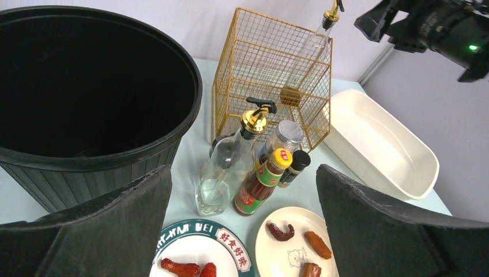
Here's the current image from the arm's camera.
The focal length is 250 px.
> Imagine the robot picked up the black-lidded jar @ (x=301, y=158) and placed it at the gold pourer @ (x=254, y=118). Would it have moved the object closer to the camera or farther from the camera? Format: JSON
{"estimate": "closer"}
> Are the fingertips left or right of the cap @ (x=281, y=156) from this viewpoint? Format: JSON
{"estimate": "left"}
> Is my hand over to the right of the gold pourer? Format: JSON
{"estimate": false}
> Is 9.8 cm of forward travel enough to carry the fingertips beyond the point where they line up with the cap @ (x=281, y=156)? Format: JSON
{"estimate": false}
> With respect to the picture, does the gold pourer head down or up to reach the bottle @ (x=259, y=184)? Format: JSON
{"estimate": "down"}
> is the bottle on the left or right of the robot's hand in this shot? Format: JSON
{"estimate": "right"}
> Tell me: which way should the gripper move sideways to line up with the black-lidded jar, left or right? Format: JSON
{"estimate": "right"}
